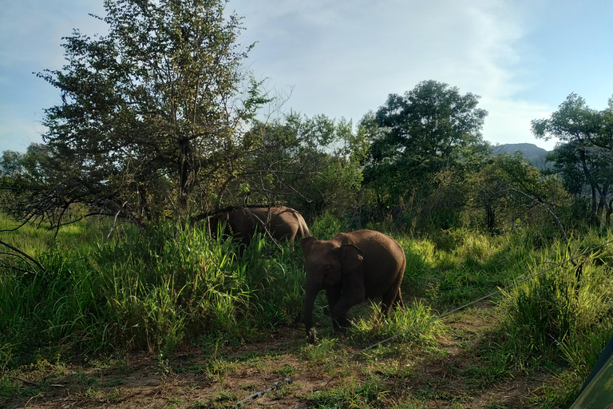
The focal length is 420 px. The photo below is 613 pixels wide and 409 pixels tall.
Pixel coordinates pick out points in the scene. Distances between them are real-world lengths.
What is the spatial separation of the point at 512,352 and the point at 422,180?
16.2 metres

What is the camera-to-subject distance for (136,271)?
18.0 ft

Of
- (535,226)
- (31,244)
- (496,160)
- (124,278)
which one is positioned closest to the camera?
(124,278)

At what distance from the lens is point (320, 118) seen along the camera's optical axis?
19812 millimetres

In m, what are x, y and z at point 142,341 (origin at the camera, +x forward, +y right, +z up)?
(4.87, -1.92, -1.61)

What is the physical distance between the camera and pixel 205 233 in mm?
6332

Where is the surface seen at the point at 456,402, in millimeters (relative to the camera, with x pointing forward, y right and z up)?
(3490, 1264, -1660)

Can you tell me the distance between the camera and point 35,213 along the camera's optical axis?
5.92m

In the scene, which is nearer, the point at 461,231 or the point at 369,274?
the point at 369,274

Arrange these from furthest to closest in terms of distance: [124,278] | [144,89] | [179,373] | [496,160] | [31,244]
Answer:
1. [496,160]
2. [31,244]
3. [144,89]
4. [124,278]
5. [179,373]

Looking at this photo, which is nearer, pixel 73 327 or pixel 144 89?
pixel 73 327

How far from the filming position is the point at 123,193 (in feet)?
19.5

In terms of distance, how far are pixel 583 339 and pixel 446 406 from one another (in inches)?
69.6

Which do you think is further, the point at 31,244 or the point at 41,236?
the point at 41,236

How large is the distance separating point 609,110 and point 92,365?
16.9m

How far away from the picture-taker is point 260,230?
8.41 metres

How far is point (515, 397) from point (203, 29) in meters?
6.71

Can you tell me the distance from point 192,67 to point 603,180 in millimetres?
13125

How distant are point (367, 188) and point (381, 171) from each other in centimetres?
323

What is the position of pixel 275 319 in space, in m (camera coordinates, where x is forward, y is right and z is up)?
(5.98, -0.44, -1.65)

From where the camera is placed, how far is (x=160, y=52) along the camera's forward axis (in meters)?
6.96

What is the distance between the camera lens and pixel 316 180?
568 inches

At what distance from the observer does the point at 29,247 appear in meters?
7.68
